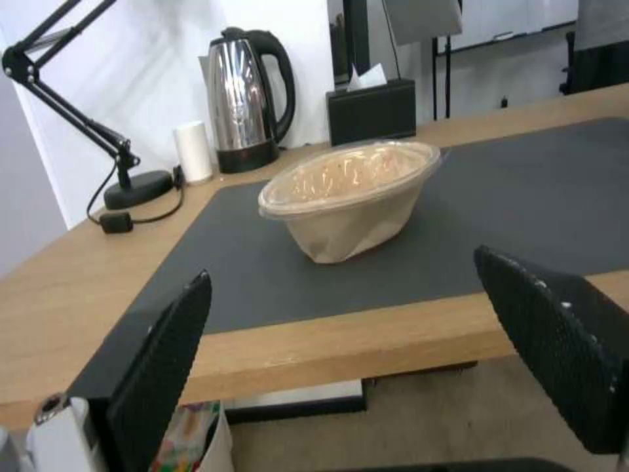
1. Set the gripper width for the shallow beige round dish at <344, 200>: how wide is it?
approx. 16.7 centimetres
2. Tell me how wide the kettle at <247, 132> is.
approx. 19.7 centimetres
